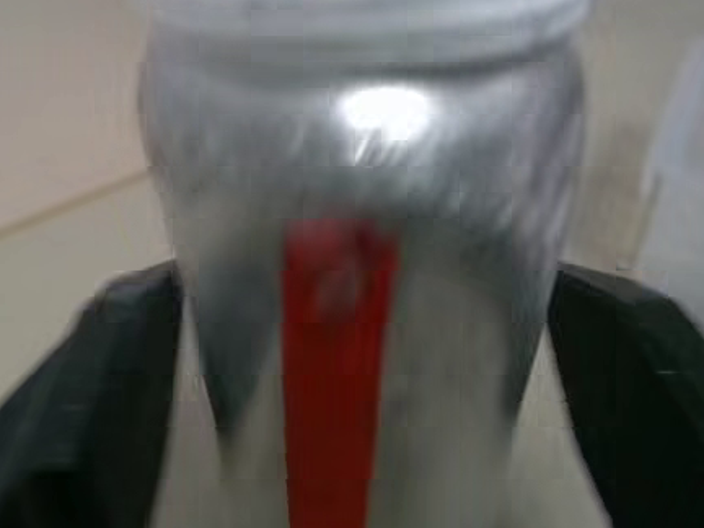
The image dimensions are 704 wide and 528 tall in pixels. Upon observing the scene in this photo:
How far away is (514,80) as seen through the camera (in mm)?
62

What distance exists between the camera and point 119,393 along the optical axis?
68mm

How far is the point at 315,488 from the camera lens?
0.07m

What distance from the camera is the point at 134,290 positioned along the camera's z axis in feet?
0.26

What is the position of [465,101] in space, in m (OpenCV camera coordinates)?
(0.011, -0.015, 0.061)

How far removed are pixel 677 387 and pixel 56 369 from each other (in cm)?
6.5

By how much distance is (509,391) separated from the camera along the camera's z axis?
8.1 centimetres

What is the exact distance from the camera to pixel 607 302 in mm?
83

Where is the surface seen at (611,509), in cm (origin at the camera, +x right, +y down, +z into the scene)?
(3.1, 2.9, 8.0)

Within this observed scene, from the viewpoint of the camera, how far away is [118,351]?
0.07 m

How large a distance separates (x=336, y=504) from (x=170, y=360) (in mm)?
30

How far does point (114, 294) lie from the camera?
7.9 cm

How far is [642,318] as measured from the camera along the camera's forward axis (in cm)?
7.8

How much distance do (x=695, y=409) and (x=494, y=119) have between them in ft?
0.12

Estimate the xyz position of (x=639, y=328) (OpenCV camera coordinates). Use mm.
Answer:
(33, 7, 76)
